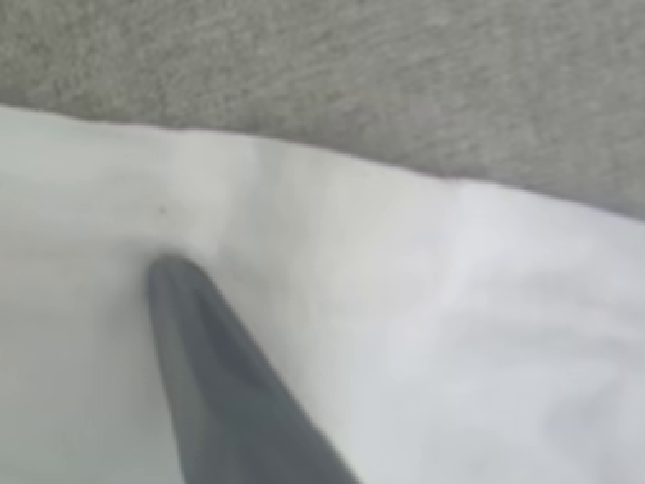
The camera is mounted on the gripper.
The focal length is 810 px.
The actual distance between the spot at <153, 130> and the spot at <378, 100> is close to 3.0 cm.
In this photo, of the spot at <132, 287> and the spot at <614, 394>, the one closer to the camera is the spot at <132, 287>.
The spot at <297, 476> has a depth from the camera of 7.8 cm.
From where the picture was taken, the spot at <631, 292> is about 13.6 cm away.
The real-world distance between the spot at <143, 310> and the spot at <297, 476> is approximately 3.3 cm.
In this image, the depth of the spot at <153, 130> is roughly 9.3 cm.
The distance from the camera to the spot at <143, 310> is 10.1 cm.
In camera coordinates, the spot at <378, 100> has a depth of 10.8 cm.
